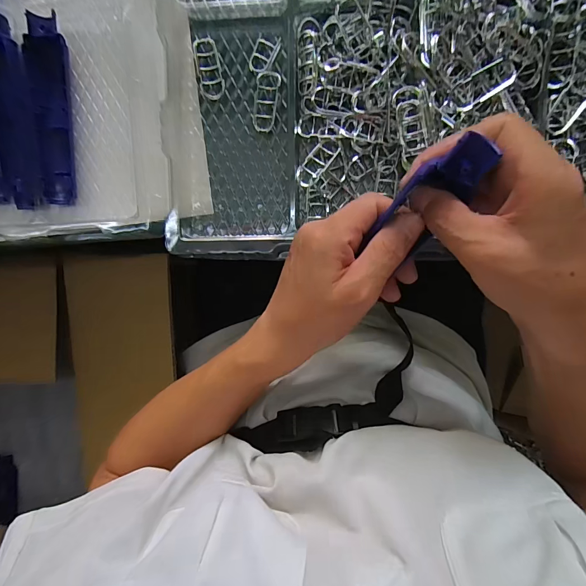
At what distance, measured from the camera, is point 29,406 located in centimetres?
63.1

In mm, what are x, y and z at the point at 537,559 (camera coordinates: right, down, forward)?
(134, 147, 191)

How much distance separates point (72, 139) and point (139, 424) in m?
0.283

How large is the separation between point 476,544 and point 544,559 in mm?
34

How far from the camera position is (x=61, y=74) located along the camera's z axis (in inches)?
12.93

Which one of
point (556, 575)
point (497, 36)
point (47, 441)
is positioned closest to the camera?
point (556, 575)

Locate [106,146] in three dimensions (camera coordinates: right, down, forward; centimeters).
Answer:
(-18.5, -14.6, 34.4)

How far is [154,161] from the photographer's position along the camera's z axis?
13.27 inches

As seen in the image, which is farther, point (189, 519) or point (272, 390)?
point (272, 390)

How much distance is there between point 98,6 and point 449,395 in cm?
50.7

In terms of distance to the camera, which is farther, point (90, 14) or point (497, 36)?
point (90, 14)

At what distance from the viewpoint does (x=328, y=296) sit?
0.228m

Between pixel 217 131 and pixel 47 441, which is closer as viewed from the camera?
pixel 217 131

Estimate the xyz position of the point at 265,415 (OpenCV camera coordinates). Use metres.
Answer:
(-0.026, 0.116, 0.328)

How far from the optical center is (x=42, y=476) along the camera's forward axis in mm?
649

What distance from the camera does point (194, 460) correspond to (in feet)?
0.940

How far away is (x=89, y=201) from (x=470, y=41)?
1.215ft

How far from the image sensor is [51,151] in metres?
0.339

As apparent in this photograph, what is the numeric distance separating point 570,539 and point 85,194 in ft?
1.516

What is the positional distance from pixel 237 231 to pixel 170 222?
0.062m

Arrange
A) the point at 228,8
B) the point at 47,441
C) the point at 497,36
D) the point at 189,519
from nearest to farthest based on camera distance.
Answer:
the point at 189,519 → the point at 497,36 → the point at 228,8 → the point at 47,441

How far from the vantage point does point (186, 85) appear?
0.327 m

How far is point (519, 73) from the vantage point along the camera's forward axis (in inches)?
11.08
